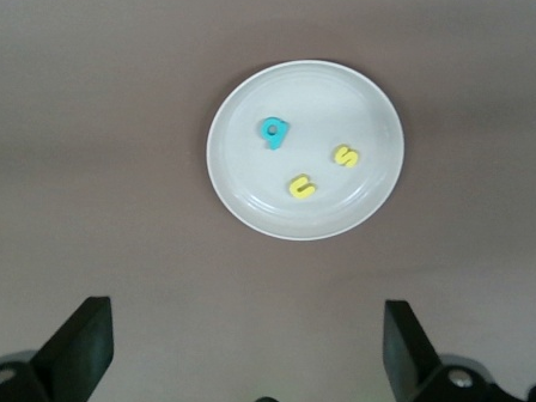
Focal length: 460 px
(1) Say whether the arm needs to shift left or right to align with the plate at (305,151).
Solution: Confirmed: right.
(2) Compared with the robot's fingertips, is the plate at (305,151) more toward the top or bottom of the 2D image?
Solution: The plate at (305,151) is closer to the top edge than the robot's fingertips.
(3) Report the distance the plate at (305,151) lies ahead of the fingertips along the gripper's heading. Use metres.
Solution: Approximately 0.324 m.
